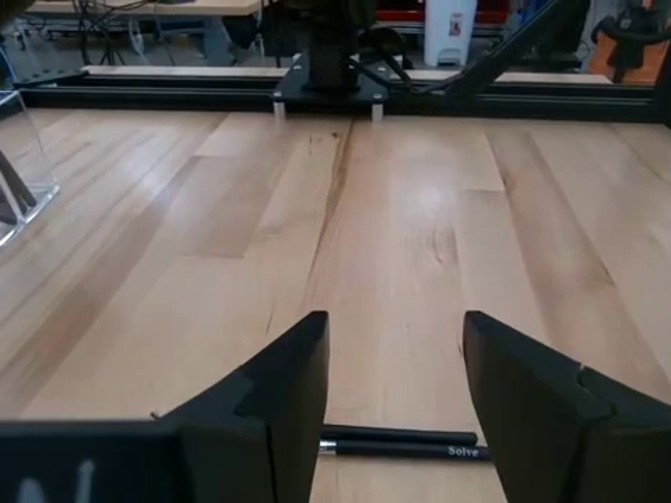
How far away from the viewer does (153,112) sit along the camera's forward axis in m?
0.53

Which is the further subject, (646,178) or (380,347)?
(646,178)

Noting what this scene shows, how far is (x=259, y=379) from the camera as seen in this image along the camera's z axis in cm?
7.1

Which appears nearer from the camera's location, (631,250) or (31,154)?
(631,250)

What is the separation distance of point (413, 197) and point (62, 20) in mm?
1888

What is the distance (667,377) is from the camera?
0.21 meters

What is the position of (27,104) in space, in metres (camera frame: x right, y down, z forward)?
(-0.365, -0.175, 0.553)

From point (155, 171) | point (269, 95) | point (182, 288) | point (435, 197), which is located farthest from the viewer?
point (269, 95)

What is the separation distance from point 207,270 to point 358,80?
320mm

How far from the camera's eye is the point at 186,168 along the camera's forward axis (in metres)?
0.41

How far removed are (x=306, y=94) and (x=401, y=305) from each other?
12.42 inches

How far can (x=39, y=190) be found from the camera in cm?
37.8

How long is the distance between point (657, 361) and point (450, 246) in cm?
13.2

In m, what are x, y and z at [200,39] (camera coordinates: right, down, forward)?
(-0.630, -0.993, 2.155)

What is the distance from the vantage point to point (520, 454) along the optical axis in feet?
0.25

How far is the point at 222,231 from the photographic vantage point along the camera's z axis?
32.5 cm

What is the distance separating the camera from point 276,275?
11.12 inches

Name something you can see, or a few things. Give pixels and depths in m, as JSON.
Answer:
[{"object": "dark pencil-like stick", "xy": [404, 446], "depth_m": 0.185}]
